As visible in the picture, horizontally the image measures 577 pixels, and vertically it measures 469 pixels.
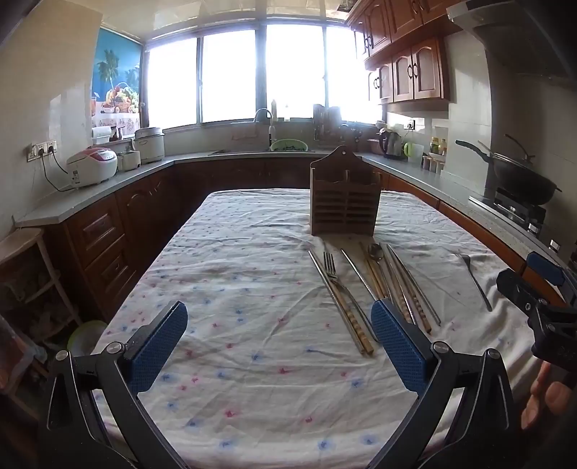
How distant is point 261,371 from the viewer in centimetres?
19.7

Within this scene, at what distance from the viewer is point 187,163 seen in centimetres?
153.0

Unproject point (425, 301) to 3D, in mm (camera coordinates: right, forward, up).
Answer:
(221, 270, -97)

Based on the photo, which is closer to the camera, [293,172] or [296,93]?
[293,172]

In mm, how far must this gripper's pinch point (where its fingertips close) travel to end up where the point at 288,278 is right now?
210

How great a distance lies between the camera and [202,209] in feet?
2.043

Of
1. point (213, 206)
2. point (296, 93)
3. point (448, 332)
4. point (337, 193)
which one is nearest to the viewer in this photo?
point (448, 332)

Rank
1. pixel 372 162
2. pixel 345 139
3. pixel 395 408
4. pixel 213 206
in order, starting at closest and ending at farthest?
pixel 395 408 < pixel 213 206 < pixel 372 162 < pixel 345 139

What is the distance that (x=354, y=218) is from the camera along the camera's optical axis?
1.491ft

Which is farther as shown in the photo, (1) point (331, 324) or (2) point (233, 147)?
(2) point (233, 147)

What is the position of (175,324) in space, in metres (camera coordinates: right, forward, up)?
(-0.047, 0.090, -0.040)

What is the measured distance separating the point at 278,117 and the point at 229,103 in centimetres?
58.0

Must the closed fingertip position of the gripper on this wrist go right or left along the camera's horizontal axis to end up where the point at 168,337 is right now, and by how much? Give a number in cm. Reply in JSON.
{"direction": "left", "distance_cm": 4.8}

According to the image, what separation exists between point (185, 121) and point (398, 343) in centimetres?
259.0

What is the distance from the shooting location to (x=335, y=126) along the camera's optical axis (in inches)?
69.37

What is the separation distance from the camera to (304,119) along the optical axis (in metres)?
1.891

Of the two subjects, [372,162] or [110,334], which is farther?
[372,162]

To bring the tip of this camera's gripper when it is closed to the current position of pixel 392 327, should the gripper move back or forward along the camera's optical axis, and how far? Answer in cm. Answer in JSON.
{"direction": "back", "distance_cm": 4.7}

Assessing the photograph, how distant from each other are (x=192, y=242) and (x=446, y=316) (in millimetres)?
480

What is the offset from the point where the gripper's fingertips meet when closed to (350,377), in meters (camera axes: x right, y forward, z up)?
(0.074, 0.054, -0.107)

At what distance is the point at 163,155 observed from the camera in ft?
5.411

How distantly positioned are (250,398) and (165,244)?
5.025 ft

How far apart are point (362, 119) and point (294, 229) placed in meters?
2.128

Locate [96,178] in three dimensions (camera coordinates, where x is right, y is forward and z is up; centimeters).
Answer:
(-102.9, 91.9, 32.9)

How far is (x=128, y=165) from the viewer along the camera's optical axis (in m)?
1.241

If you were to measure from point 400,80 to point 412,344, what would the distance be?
5.993 feet

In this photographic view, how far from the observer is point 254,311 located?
0.907 feet
